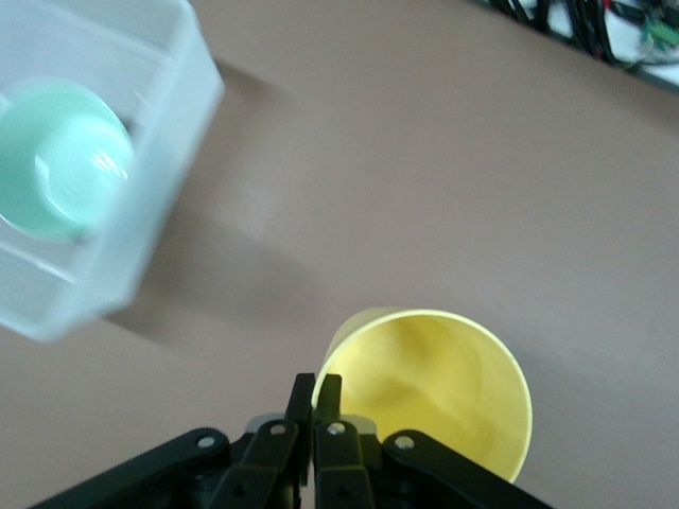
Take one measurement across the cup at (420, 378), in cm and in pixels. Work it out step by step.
Real span ≈ 7.7 cm
Edges: (329, 349), (530, 413)
Span in the image = √((530 − 329)² + (413 − 349)²) = 211 px
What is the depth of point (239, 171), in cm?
35.8
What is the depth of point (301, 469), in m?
0.124
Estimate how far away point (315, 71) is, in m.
0.358
